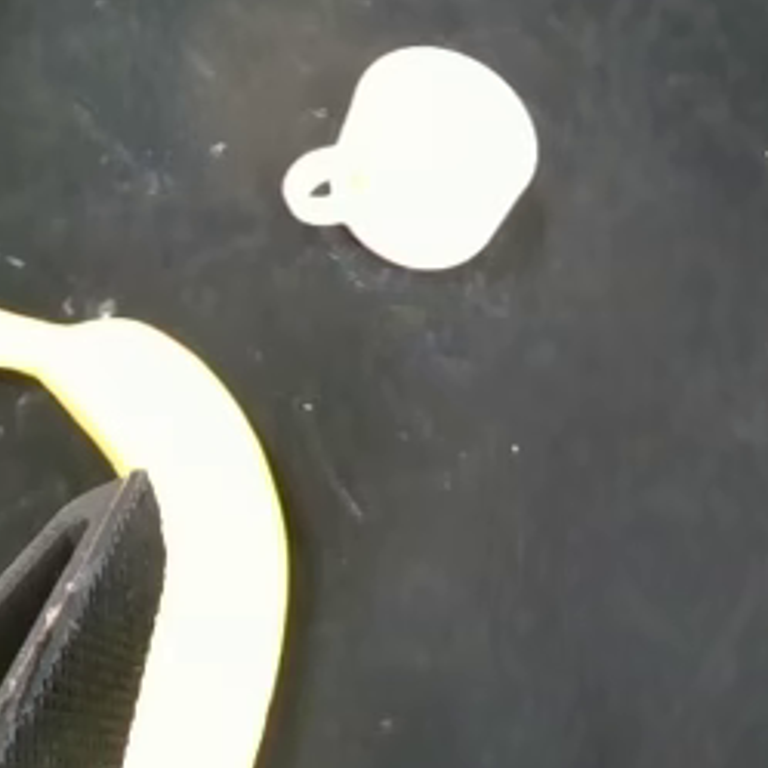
Sliding the banana over to the small cup would move it in the image in this vertical direction: up.
The horizontal direction the small cup must move in the image to reach the banana is left.
